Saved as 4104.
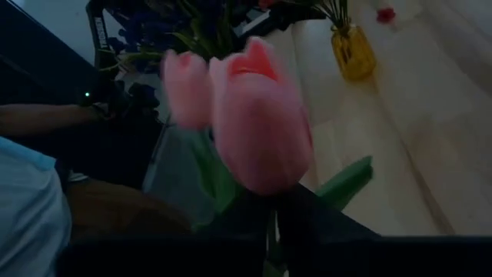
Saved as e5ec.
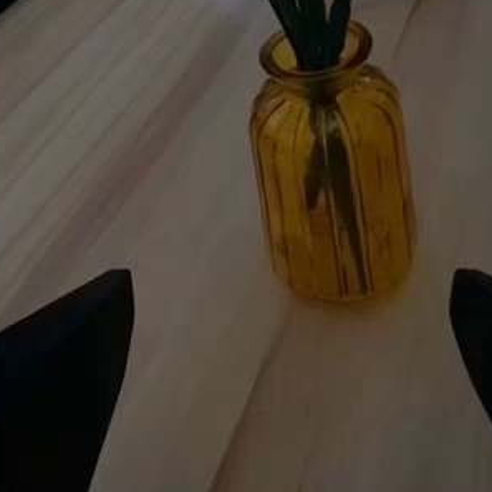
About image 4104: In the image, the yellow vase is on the right.
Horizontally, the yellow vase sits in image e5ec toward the right.
